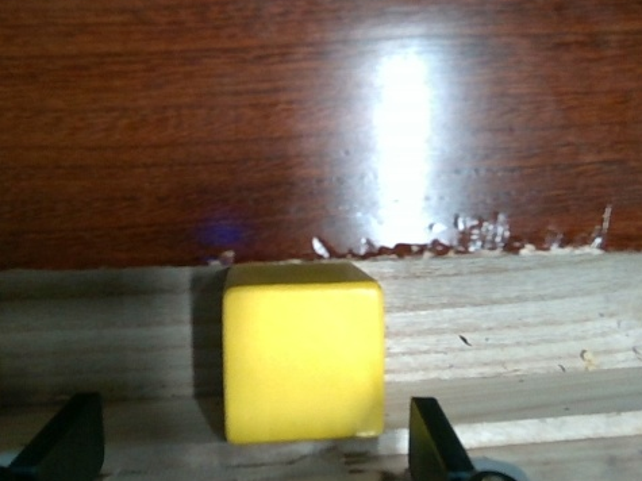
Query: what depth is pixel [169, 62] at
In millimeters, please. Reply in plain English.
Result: It's about 114 mm away.
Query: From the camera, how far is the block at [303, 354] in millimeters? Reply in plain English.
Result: I'd say 170 mm.
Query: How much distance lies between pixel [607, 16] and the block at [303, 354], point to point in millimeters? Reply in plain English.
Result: 125 mm or so.
